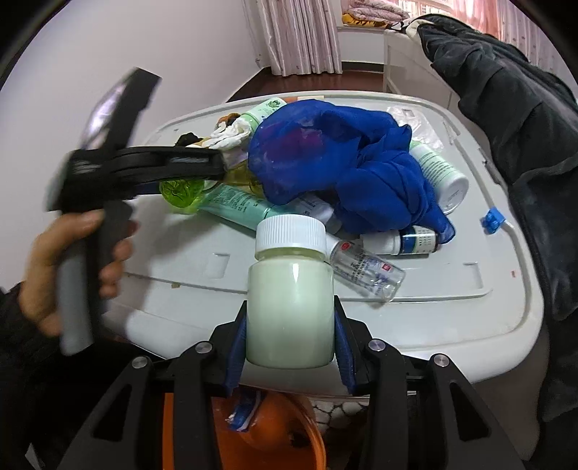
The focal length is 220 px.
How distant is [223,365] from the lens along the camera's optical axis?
0.070 meters

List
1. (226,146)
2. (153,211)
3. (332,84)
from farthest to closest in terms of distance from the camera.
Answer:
(332,84) → (153,211) → (226,146)

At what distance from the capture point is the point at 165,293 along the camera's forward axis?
0.589ft

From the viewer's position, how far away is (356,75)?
52.72 inches

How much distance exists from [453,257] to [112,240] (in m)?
0.265

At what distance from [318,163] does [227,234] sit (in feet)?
0.359

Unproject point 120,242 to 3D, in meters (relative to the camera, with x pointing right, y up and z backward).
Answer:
(-0.123, 0.006, -0.124)

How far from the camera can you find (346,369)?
73mm

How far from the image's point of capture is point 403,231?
146mm

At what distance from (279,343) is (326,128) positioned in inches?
5.07

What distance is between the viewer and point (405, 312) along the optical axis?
14.0 cm

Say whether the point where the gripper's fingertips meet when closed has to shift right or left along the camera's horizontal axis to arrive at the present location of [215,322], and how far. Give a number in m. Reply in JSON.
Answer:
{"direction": "left", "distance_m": 0.060}

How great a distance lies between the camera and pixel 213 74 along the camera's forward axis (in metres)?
0.889

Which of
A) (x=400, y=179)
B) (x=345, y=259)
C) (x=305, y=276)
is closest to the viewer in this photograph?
(x=305, y=276)

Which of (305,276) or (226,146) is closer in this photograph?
(305,276)

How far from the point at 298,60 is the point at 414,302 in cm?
190.6

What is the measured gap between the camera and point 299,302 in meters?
0.086

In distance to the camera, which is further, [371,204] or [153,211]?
[153,211]

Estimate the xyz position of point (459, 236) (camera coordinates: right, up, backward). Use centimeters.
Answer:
(15.3, 1.2, -16.0)

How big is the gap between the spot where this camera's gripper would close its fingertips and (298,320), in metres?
0.046

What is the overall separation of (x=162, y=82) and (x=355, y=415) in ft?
4.024

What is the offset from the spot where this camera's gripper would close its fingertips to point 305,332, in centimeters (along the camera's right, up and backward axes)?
(0.4, 0.4, 4.5)

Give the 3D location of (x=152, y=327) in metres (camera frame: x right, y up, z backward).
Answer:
(-0.125, -0.069, -0.162)

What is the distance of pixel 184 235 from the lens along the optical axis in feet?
0.693

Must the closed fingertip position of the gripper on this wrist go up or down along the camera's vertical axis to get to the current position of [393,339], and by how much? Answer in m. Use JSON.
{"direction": "down", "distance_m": 0.025}

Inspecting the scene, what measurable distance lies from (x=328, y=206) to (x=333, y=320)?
9.6cm

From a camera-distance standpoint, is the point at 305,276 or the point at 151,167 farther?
the point at 151,167
